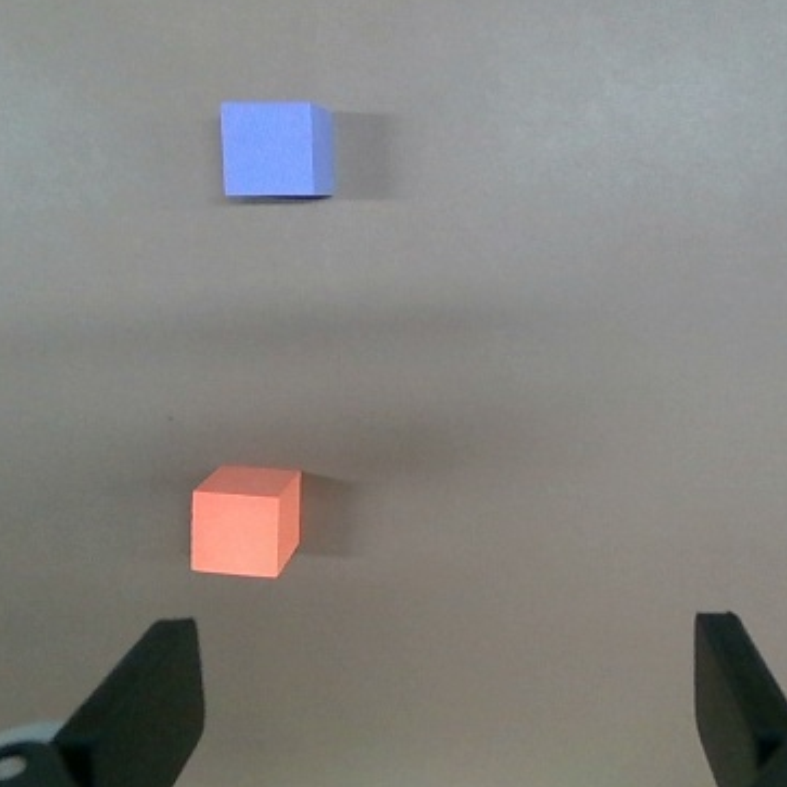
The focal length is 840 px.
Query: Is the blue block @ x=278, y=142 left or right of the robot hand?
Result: Should be left.
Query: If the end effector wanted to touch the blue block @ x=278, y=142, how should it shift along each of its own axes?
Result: It's 13.2 cm left, 13.3 cm up and 40.2 cm forward.
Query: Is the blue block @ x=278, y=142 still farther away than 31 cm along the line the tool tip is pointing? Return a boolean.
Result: True
